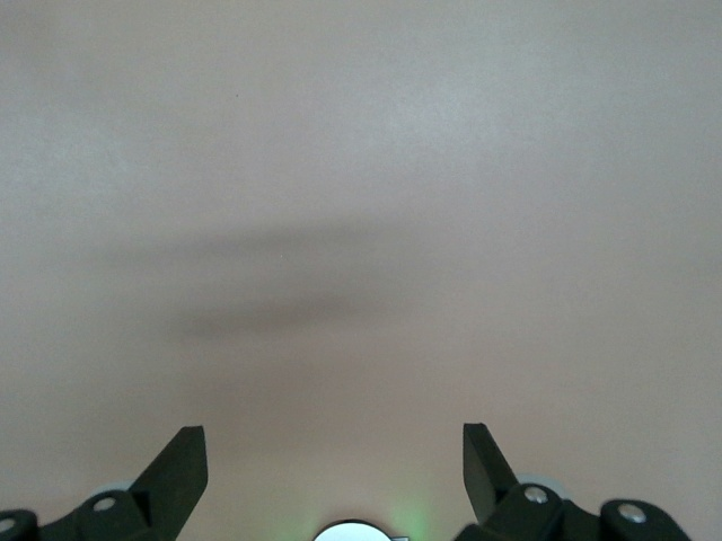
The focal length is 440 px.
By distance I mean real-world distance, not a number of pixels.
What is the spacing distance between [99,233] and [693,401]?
89.8 cm

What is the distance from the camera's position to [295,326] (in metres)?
0.635

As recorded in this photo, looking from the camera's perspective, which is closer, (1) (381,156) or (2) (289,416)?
(1) (381,156)

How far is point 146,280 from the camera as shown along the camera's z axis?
2.040 feet

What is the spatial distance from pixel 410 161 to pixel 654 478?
626 mm

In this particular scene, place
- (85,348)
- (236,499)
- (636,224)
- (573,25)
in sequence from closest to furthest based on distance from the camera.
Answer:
(573,25) → (636,224) → (85,348) → (236,499)

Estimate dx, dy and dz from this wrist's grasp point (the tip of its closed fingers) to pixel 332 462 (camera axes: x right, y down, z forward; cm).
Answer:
(-3.9, 24.3, 52.8)

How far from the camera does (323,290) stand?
0.619m

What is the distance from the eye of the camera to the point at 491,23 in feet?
1.730

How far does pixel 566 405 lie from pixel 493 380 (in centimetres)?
12.1

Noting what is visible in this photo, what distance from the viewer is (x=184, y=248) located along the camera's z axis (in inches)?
23.95

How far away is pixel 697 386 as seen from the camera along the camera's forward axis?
2.099 ft

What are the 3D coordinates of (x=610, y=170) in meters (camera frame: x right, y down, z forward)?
(0.324, -0.133, 0.568)

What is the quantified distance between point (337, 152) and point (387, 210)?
3.93 inches

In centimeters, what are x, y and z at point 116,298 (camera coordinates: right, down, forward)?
(-35.9, 3.8, 63.0)

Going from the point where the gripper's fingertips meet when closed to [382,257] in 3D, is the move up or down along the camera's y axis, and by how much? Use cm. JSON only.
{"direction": "up", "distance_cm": 8.0}

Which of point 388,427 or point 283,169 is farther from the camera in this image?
point 388,427

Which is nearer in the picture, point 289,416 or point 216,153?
point 216,153

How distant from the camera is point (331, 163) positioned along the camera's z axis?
1.885 ft

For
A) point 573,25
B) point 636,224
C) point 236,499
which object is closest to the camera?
point 573,25

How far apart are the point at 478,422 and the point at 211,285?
44.8 cm

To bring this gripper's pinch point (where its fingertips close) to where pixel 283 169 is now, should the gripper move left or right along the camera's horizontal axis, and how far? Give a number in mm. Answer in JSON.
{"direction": "left", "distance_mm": 95}

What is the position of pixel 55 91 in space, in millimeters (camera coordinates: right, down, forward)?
(-398, -234, 559)

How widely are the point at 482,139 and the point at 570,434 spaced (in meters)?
0.465

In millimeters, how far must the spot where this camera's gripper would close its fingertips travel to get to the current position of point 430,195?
460

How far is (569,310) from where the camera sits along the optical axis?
61.7cm

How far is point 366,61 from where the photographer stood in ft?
1.778
